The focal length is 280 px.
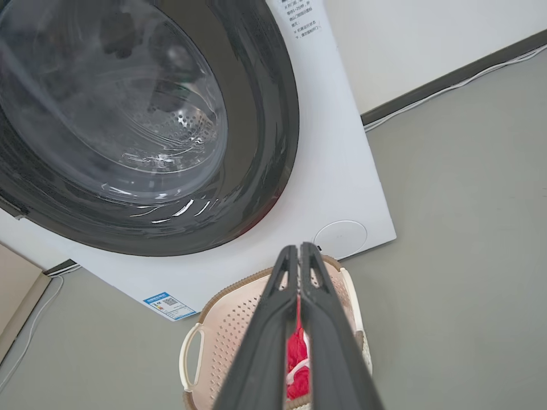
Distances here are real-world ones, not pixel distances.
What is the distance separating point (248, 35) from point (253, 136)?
0.120 m

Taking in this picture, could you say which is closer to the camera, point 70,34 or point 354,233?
point 70,34

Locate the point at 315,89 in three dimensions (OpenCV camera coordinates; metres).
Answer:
(0.055, -0.152, 0.362)

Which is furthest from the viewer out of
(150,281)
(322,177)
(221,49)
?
(150,281)

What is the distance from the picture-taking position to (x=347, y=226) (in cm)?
54.0

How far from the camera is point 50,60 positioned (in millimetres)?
362

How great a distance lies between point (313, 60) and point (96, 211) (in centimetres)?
42.1

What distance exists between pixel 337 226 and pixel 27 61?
0.521 meters

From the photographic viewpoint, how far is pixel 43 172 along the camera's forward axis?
436mm

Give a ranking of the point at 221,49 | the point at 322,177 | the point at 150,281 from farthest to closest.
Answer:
1. the point at 150,281
2. the point at 322,177
3. the point at 221,49

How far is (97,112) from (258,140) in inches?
9.95

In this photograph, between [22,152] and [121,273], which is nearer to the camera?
[22,152]

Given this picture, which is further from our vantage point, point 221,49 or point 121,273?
point 121,273

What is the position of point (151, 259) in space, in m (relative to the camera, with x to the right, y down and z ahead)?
(-0.245, 0.110, 0.577)

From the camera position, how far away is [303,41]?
0.325 m

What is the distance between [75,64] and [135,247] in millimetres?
301

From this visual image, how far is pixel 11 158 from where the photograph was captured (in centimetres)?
40.7

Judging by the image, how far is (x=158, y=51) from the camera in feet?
1.197

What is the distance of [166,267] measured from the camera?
1.954 ft

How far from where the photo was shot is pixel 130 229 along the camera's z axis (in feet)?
1.652

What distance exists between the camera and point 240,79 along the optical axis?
326 mm

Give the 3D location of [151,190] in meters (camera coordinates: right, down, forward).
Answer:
(-0.208, -0.024, 0.488)

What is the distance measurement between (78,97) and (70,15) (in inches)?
4.55
